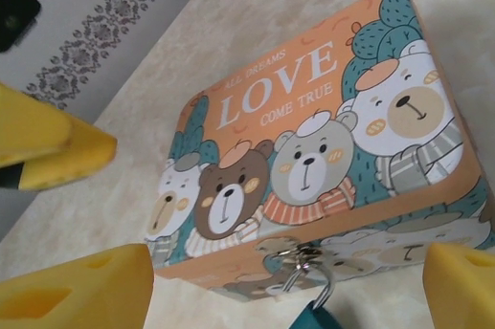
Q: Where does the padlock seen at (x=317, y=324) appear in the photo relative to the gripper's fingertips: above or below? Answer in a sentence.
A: In the photo, the padlock seen at (x=317, y=324) is below the gripper's fingertips.
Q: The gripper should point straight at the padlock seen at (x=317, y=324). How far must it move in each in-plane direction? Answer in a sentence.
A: Depth aside, aligning with the padlock seen at (x=317, y=324) needs a move of 1.4 cm right and 8.9 cm down.
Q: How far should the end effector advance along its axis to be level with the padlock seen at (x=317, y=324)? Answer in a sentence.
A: Along the gripper's pointing direction, the padlock seen at (x=317, y=324) lies ahead of the fingertips by 4.7 cm.
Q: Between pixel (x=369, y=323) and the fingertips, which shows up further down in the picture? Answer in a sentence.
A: Pixel (x=369, y=323) is further down in the picture.
